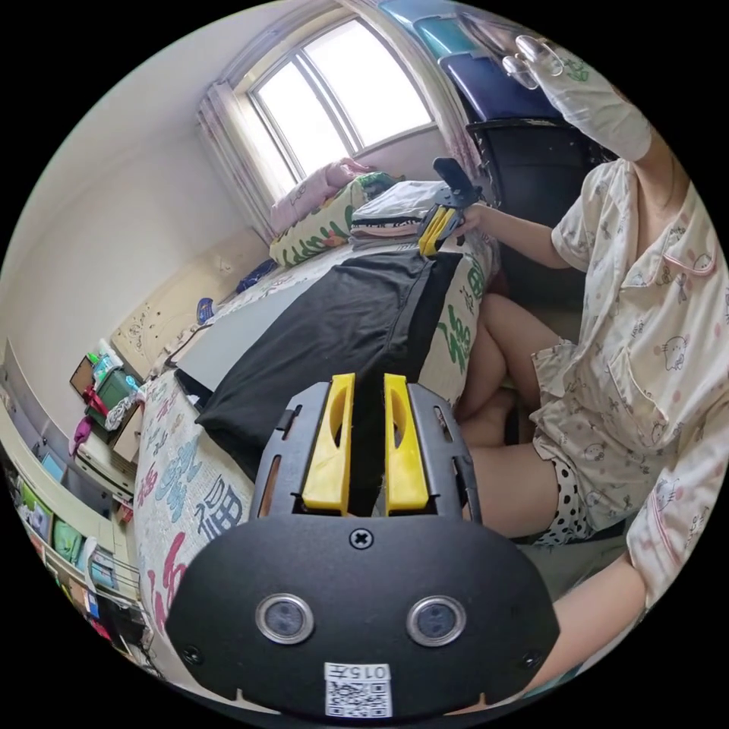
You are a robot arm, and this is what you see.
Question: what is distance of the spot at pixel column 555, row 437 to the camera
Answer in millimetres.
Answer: 342 mm

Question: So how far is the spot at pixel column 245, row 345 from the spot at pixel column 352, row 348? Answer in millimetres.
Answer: 424 mm

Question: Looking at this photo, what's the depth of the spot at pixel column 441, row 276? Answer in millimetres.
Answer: 397 mm

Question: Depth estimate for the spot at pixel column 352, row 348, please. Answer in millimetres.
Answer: 309 mm

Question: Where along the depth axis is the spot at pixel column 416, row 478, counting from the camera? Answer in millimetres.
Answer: 68 mm

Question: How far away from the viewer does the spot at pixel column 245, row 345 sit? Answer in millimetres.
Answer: 563 mm

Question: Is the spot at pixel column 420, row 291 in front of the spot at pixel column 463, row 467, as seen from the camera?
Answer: no

